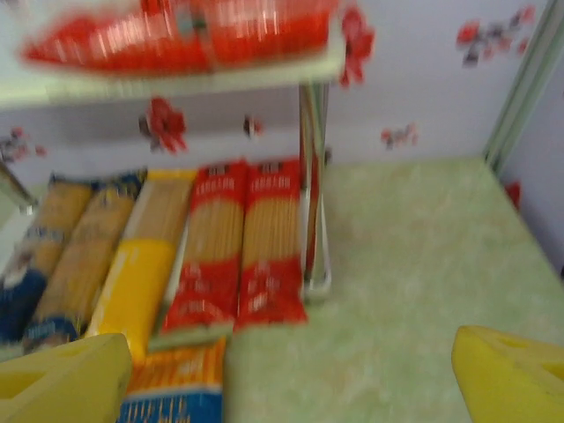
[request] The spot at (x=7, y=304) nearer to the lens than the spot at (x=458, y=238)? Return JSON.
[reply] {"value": true}
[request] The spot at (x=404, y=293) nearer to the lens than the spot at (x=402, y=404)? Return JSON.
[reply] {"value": false}
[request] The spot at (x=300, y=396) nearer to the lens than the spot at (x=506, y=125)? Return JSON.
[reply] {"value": true}
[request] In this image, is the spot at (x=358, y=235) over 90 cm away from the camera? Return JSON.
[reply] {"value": false}
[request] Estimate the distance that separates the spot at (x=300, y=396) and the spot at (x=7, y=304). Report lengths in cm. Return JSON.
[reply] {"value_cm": 35.9}
